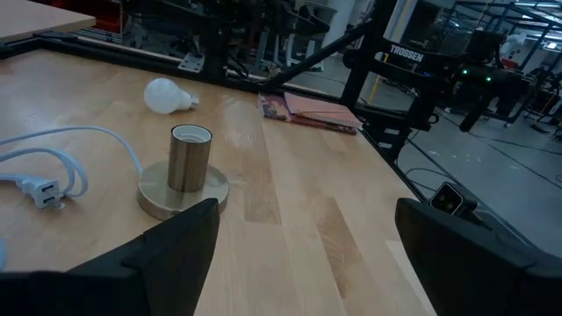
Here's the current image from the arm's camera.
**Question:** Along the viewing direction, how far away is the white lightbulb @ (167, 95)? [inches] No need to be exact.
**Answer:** It's about 19 inches away.

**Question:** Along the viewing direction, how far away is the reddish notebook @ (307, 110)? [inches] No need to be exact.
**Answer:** It's about 25 inches away.

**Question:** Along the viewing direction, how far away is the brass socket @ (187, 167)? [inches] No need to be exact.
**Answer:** It's about 12 inches away.

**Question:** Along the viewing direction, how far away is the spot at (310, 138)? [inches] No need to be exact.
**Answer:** It's about 22 inches away.

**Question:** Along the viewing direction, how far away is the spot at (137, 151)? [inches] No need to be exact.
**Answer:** It's about 14 inches away.

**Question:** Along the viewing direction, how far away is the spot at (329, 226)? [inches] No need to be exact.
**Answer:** It's about 14 inches away.

